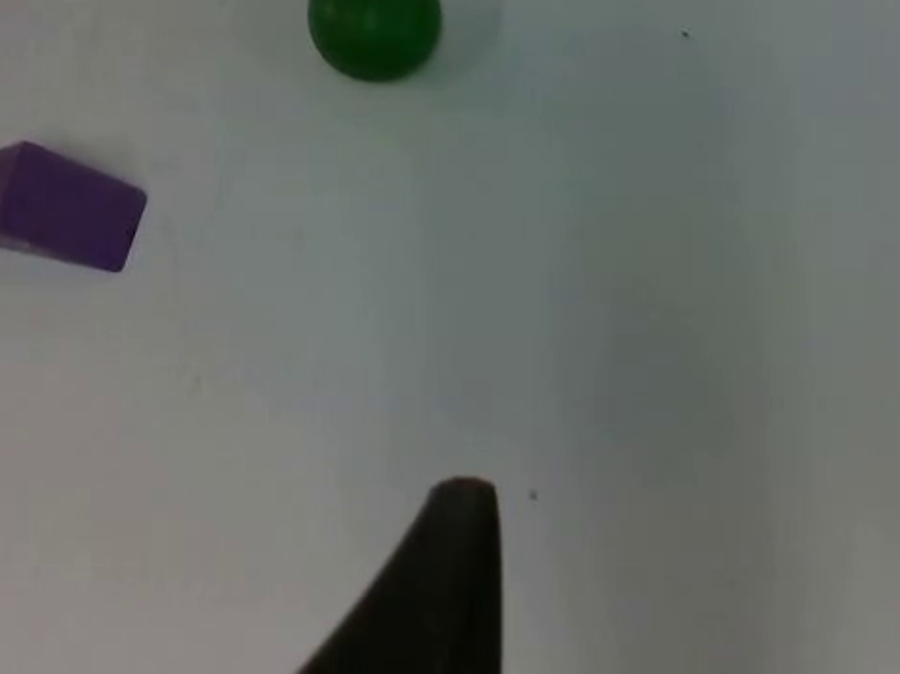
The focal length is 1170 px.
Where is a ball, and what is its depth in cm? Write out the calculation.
Location: (375, 12)
Edge pixels: (308, 13), (441, 13)
Span in the image = 441 - 308 = 133 px
Real span ≈ 4.4 cm
Depth = focal length × real span / span in the image = 1170 × 4.4 / 133 = 38.7 cm
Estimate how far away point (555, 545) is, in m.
0.36
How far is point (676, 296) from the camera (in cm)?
38.8
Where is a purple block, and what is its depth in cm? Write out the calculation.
Location: (37, 201)
Edge pixels: (36, 253), (69, 158)
Span in the image = √((69 - 36)² + (253 - 158)²) = 101 px
Real span ≈ 3.2 cm
Depth = focal length × real span / span in the image = 1170 × 3.2 / 101 = 37.1 cm
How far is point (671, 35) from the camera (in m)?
0.42
